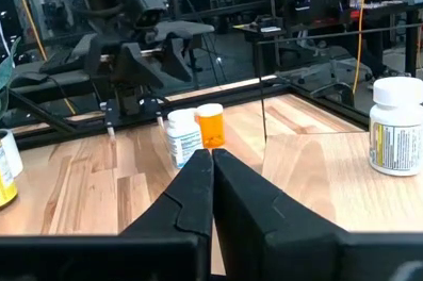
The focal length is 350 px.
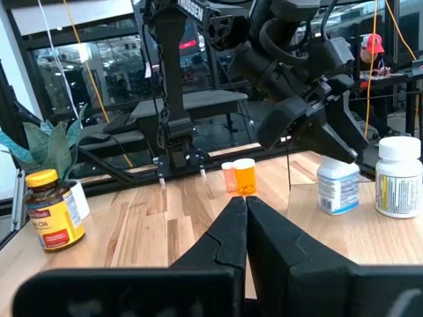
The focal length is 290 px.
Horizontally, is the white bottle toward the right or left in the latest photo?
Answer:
Right.
